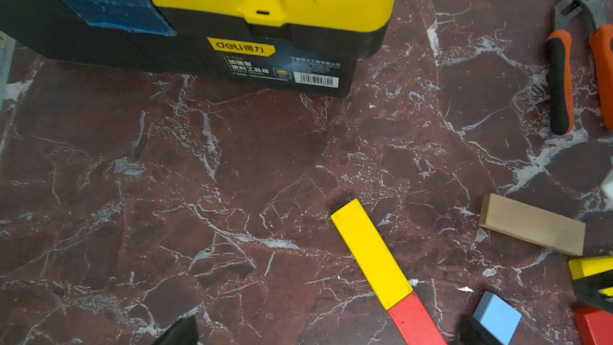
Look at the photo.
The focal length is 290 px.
### Determine the physical width of the joined yellow bar seen at [366, 245]. No need to be exact.
29 mm

### Depth of the joined yellow bar seen at [366, 245] from the viewer? No need to be exact.
262 mm

